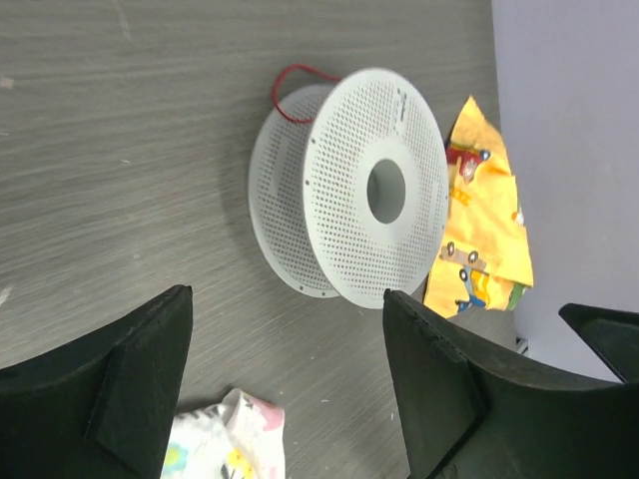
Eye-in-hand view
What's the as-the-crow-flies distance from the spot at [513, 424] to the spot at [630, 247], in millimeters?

712 millimeters

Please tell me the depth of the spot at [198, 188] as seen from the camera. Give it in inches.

12.4 inches

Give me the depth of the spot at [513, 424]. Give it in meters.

0.063 meters

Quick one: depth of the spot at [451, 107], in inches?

22.2 inches

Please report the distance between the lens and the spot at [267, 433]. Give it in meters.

0.335 meters

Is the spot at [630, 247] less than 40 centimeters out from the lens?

no

